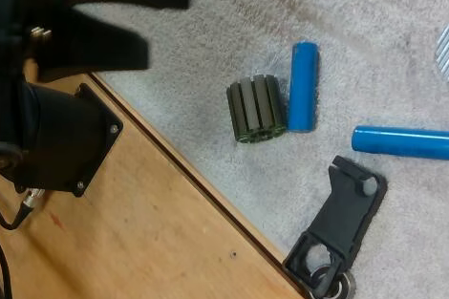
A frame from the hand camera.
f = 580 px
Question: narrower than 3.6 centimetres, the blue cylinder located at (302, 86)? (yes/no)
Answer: Yes.

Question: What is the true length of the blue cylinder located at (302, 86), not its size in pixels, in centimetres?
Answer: 6.5 centimetres.

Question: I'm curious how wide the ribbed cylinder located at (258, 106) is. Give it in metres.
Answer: 0.043 metres.

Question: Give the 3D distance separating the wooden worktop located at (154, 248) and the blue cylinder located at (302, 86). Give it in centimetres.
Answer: 19.4 centimetres.

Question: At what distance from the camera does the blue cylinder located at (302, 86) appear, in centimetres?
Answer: 42.8 centimetres.

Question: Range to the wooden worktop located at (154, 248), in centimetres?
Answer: 52.6 centimetres.

